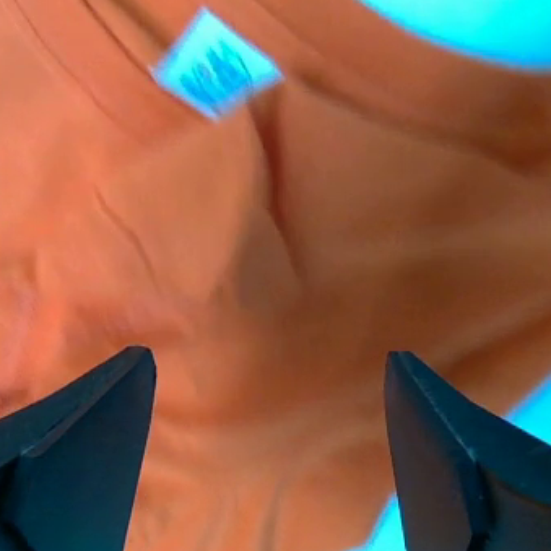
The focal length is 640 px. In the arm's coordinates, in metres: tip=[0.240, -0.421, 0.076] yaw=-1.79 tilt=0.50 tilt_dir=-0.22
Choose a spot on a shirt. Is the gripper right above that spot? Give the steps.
Shirt: at (317, 205)
Going straight down, the gripper lands at: (273, 280)
Gap right in the image ≈ 0.014 m
Gap up in the image ≈ 0.024 m
Image right, in the arm's axes = (cos(yaw), sin(yaw)) = (cos(-1.79), sin(-1.79)) = (-0.217, -0.976)
Image up, in the arm's axes = (-sin(yaw), cos(yaw)) = (0.976, -0.217)
Move = gap right · image right + gap up · image up = 0.014 · (-0.217, -0.976) + 0.024 · (0.976, -0.217) = (0.020, -0.019) m
Target = tip + move = (0.240, -0.421) + (0.020, -0.019) = (0.260, -0.440) m
Distance to move = √(0.020² + (-0.019)²) = 0.028 m
Lined up (within 0.02 m)? 0.028 ≥ 0.02, so no
